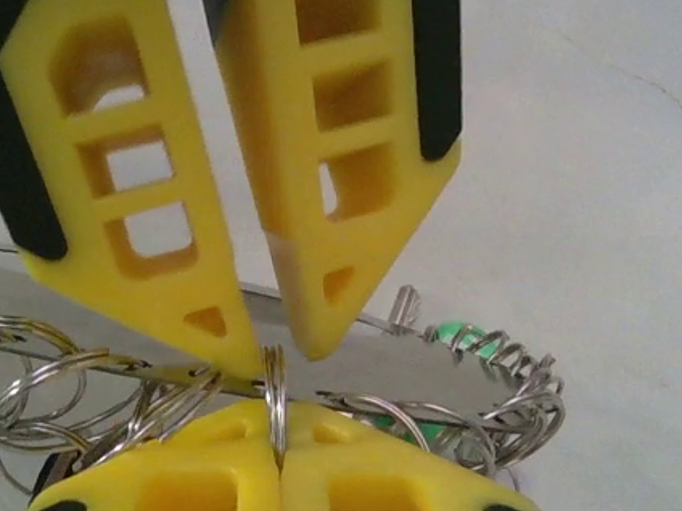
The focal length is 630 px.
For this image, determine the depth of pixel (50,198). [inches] I'd estimate 2.8 in.
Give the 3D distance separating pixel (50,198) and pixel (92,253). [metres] They're about 0.009 m apart.
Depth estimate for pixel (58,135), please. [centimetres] The depth is 6.9 cm.
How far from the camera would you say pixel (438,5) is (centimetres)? Maybe 7.8 cm.
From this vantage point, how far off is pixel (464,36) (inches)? Estimated at 11.8 in.
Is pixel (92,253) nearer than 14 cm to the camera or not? Yes.
